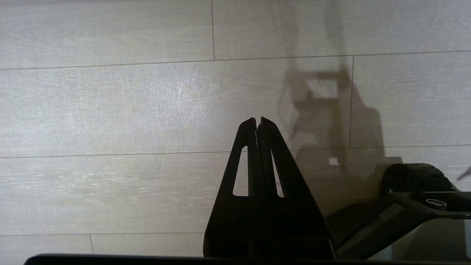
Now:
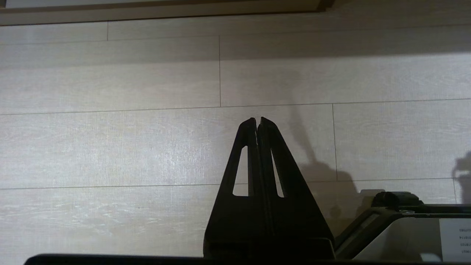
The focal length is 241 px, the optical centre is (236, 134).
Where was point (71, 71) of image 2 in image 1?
[18, 12]
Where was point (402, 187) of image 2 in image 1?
[421, 155]
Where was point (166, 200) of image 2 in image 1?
[157, 170]
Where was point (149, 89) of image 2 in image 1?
[124, 37]
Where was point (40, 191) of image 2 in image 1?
[16, 161]
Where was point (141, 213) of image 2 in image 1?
[132, 183]
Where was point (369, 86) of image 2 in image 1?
[402, 32]
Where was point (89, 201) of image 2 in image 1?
[74, 171]
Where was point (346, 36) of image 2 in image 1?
out of view
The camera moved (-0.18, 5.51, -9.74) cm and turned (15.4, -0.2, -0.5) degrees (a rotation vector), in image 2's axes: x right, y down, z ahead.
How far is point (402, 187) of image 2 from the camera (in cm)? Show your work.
Same point in image 1: (421, 155)
Lens distortion: small
With the camera's turn undone = (421, 155) rotated by (-15.4, 0.2, 0.5) degrees = (434, 225)
Parallax in y = 225 − 187 = 38 px
Pixels from centre = 225 − 134 = 91 px
Depth = (focal length × move down − pixels from centre × move ahead) ÷ parallax = (241 × 5.51 − 91 × (-9.74)) ÷ 38 = (1327.91 − (-886.34)) ÷ 38 = 2214.25 ÷ 38 = 58.3 cm
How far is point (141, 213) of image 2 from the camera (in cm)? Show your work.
Same point in image 1: (132, 183)
Lens distortion: small
With the camera's turn undone = (132, 183) rotated by (-15.4, 0.2, 0.5) degrees = (122, 255)
Parallax in y = 255 − 213 = 42 px
Pixels from centre = 255 − 134 = 121 px
Depth = (focal length × move down − pixels from centre × move ahead) ÷ parallax = (241 × 5.51 − 121 × (-9.74)) ÷ 42 = (1327.91 − (-1178.54)) ÷ 42 = 2506.45 ÷ 42 = 59.7 cm
